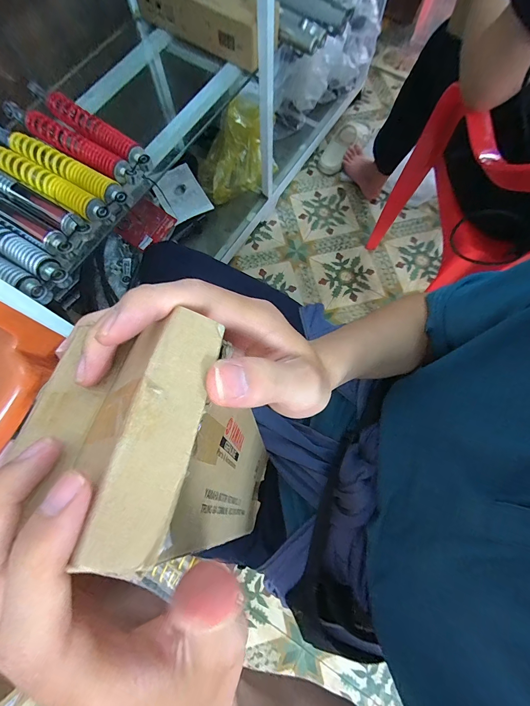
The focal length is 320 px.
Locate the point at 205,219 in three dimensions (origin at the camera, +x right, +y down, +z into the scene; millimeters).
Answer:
(-189, -425, 1004)

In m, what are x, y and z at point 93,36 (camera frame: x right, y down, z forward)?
(-0.385, -0.711, 0.711)

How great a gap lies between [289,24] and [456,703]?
1.06 meters

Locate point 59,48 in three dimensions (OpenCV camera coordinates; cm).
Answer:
(-44.9, -66.6, 69.2)

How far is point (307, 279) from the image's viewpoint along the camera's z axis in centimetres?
108.2

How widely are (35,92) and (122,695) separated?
0.91 meters

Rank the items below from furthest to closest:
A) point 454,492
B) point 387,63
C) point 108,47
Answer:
1. point 387,63
2. point 108,47
3. point 454,492

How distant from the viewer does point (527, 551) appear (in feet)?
0.65

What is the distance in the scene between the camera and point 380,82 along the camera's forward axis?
4.246 ft

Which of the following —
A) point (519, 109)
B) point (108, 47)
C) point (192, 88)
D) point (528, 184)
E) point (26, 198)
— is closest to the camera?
point (528, 184)

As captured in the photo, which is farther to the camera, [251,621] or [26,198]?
[251,621]

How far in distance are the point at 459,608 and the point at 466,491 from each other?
0.08m

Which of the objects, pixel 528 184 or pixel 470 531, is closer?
pixel 470 531

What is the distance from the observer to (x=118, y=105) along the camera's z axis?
917 mm

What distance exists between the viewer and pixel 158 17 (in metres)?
0.71

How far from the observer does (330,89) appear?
1052 millimetres

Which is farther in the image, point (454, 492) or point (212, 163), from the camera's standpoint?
point (212, 163)

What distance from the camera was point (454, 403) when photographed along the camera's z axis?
0.974 ft

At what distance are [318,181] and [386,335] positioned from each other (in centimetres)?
107.5

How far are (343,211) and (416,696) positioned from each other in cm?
121.1

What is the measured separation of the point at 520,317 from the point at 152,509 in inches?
11.55

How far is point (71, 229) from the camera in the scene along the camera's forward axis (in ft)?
1.81

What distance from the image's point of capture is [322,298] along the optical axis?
106.4 centimetres
